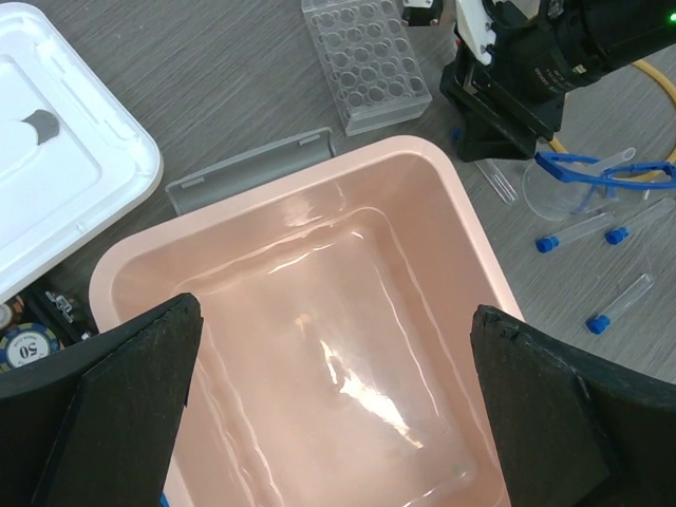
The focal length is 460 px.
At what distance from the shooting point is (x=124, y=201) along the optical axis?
1.068ft

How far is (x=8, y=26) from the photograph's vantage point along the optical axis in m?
0.368

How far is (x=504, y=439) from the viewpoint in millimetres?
117

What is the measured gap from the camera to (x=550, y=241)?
0.424 meters

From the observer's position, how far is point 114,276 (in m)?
0.235

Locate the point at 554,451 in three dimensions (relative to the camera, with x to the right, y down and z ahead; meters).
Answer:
(0.044, 0.040, 0.091)

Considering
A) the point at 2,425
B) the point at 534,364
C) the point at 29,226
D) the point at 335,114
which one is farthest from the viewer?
the point at 335,114

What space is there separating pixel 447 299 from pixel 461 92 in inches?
5.80

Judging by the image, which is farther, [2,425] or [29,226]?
[29,226]

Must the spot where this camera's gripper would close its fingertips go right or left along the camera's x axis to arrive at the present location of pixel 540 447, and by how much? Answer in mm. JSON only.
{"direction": "right", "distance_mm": 44}

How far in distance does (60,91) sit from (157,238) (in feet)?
0.681

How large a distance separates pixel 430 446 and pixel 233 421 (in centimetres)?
16.6

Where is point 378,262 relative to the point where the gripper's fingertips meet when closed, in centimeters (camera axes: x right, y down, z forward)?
(3.7, -1.1, 24.8)

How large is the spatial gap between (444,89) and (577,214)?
21.1 cm

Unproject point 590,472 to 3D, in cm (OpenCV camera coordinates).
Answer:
(4.3, 3.8, 7.7)

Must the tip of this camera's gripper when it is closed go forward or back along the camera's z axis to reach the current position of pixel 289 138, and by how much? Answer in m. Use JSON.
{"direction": "forward", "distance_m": 0.121}

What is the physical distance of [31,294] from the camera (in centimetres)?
32.7

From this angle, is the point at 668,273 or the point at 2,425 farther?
the point at 668,273

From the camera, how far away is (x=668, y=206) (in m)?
0.448

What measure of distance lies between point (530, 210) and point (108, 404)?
0.420m

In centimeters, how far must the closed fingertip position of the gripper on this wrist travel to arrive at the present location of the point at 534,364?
6.7

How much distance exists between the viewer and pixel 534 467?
9.9 cm

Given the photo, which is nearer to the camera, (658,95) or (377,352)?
(377,352)

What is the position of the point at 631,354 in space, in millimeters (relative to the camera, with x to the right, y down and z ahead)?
(282, 97, 430)

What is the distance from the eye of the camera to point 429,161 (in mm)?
268

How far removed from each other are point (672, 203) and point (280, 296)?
39.9 centimetres

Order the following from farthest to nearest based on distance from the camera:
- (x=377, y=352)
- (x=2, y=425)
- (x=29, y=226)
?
(x=377, y=352) > (x=29, y=226) > (x=2, y=425)
